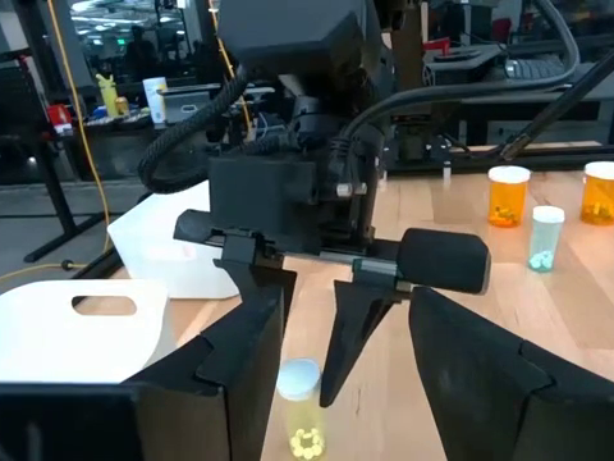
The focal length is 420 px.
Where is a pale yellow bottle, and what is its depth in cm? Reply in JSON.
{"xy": [298, 377], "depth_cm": 24.5}
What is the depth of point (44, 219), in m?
3.102
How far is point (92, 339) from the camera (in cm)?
34.1
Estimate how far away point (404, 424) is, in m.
0.276
